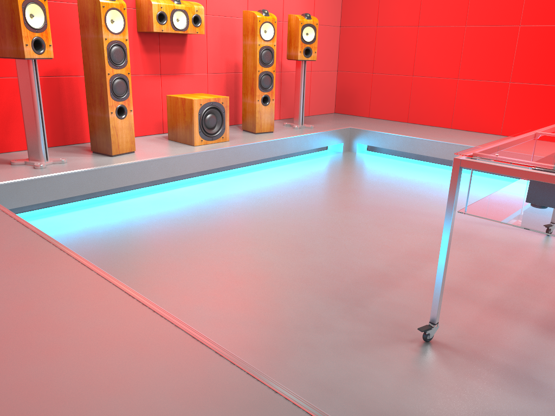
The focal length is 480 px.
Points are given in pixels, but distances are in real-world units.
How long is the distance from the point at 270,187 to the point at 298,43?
1.62 metres

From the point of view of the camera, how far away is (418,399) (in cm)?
145

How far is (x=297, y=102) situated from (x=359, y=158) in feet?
2.69

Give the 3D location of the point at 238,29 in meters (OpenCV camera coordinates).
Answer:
(-0.37, -1.68, 4.53)

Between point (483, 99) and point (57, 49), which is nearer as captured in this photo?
point (57, 49)

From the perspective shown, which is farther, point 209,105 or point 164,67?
point 164,67

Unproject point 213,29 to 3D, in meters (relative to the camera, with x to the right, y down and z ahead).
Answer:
(-0.58, -1.61, 4.33)

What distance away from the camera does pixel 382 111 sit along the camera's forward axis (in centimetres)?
549

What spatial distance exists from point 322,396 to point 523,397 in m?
0.62

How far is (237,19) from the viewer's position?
450 centimetres

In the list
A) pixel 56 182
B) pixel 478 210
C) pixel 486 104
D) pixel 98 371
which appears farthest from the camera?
pixel 486 104

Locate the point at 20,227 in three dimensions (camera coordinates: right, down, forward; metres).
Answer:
(-1.07, 0.08, 2.00)

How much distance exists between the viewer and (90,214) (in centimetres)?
292

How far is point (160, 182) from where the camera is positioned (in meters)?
3.59

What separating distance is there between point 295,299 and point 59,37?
2.65 meters

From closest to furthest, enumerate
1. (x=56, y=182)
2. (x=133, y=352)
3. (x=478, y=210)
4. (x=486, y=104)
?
(x=133, y=352)
(x=478, y=210)
(x=56, y=182)
(x=486, y=104)

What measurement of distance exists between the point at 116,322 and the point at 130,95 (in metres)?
2.32

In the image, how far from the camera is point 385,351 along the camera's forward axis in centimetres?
167

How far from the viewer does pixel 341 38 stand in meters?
5.66

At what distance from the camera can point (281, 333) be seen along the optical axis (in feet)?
5.77

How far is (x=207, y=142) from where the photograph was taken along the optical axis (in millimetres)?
3800

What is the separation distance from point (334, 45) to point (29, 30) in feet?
12.1

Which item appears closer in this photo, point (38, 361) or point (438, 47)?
point (38, 361)
